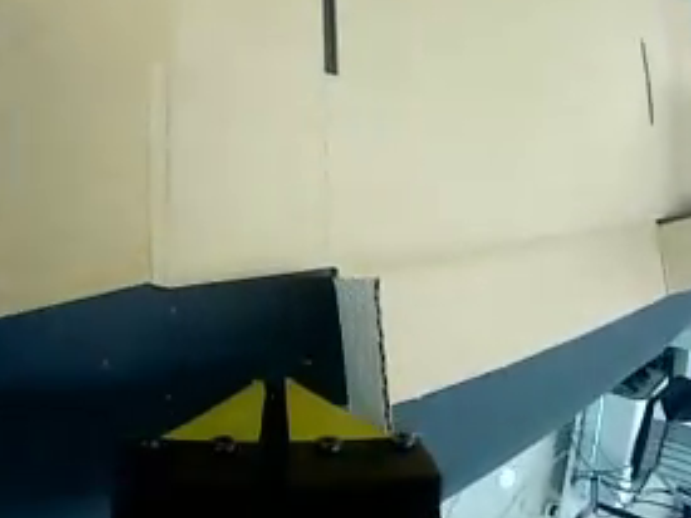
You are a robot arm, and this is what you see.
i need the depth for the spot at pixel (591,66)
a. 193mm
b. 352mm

a. 193mm

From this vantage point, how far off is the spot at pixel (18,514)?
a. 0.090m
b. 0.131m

a. 0.090m

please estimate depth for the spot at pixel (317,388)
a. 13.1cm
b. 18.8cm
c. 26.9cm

a. 13.1cm

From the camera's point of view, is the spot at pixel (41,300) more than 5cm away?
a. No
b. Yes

b. Yes

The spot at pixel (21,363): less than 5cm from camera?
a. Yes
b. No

b. No

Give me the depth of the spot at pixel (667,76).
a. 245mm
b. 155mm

a. 245mm

